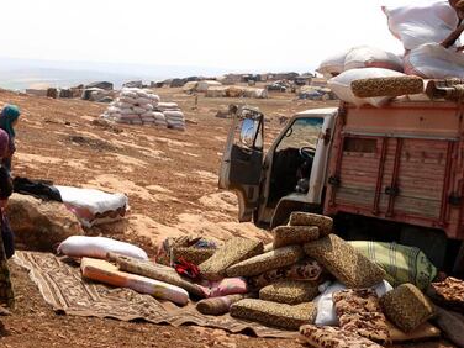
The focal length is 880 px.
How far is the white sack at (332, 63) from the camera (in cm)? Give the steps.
Opposite edges: (317, 69), (345, 61)
Physical size: about 31.9 cm
Size in the image = sqrt((345 - 317)^2 + (69 - 61)^2) = 29 px
Distance = focal length * physical size / size in the image = 880 * 31.9 / 29 = 968.0 cm
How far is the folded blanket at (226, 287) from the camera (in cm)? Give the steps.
Opposite edges: (209, 289), (247, 285)
Physical size: about 34.9 cm
Size in the image = sqrt((247 - 209)^2 + (289 - 285)^2) = 38 px
Distance = focal length * physical size / size in the image = 880 * 34.9 / 38 = 808.2 cm
